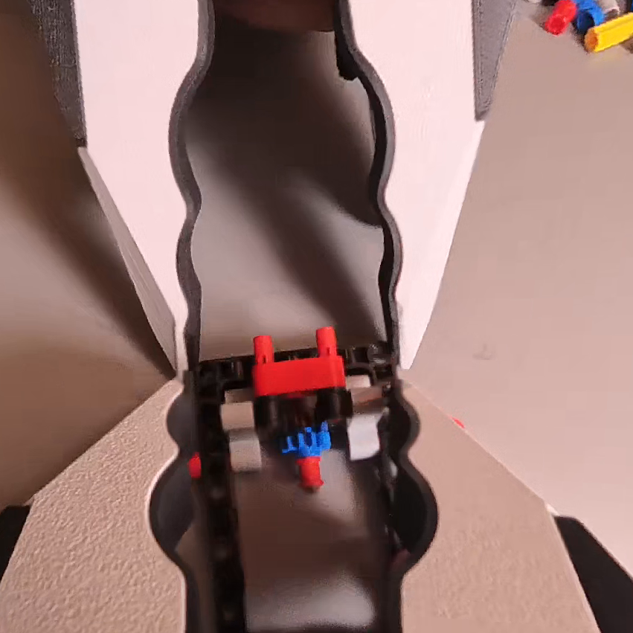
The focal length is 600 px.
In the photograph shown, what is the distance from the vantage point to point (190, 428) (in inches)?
4.70

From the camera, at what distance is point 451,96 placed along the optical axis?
0.143 m

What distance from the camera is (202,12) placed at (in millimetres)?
136

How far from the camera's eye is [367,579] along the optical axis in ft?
0.502

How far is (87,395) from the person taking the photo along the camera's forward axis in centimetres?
17.2

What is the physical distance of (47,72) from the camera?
219mm

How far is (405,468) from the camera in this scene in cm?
10.0

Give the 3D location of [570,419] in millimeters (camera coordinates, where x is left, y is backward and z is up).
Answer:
(-74, -176, -32)

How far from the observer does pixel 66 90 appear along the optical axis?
0.138m

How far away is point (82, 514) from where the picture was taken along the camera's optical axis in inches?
3.38
